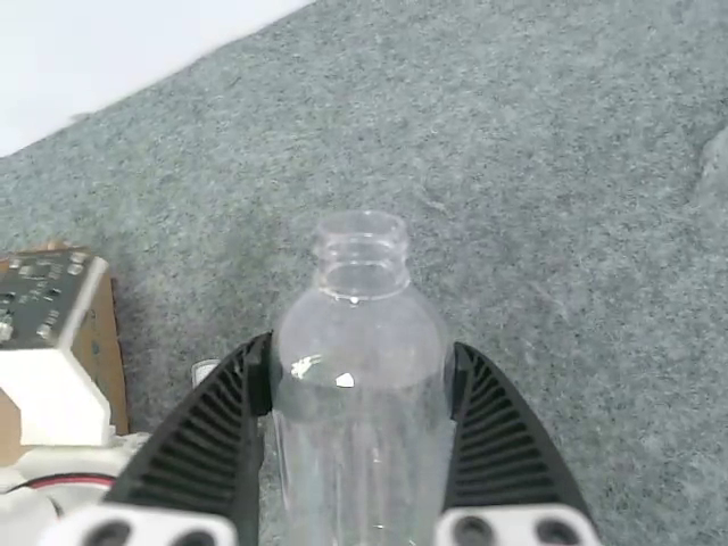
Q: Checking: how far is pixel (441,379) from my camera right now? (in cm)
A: Looks like 13.2 centimeters.
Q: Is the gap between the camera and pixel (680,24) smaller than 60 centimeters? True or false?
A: True.
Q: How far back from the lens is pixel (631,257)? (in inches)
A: Pixel (631,257) sits about 12.6 inches away.
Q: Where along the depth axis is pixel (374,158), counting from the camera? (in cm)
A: Maybe 38.9 centimeters.
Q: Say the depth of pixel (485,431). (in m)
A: Depth: 0.103 meters.
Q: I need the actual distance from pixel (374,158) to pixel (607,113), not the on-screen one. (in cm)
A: About 17.4 centimeters apart.
